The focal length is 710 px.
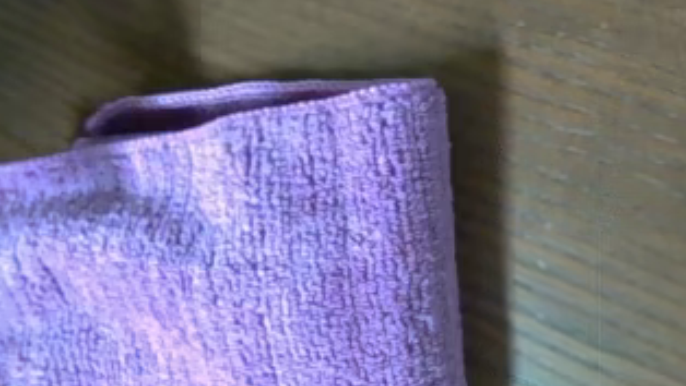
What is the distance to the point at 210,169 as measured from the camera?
0.691ft

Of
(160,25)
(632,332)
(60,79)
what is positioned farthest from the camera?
(60,79)

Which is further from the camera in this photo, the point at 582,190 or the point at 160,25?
the point at 160,25

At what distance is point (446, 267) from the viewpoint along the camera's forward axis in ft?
0.625

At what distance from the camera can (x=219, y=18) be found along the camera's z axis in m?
0.248

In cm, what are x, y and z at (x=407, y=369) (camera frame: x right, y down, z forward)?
(1.8, 4.8, 19.0)

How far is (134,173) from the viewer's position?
22.6cm

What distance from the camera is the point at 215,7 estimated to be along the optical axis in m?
0.248

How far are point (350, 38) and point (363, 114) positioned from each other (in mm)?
50

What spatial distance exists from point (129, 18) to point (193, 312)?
111mm

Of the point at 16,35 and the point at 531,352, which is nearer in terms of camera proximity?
the point at 531,352

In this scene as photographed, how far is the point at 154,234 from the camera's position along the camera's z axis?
22.0 cm

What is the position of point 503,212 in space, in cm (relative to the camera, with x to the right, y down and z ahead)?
(4.8, 0.6, 20.7)

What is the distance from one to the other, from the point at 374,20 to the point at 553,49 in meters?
0.057

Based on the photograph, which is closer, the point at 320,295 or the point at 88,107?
the point at 320,295

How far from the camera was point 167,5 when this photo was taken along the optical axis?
257 millimetres

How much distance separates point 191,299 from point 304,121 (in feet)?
0.211

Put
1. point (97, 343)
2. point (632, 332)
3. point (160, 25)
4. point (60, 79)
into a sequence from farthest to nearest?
point (60, 79)
point (160, 25)
point (97, 343)
point (632, 332)

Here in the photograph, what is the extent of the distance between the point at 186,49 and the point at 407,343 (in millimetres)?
130

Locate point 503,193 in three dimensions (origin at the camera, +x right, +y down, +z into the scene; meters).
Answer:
(0.048, 0.000, 0.207)

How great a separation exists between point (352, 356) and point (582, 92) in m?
0.098

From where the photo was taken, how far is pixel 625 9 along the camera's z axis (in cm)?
18.9

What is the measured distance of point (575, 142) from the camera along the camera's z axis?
0.197 m
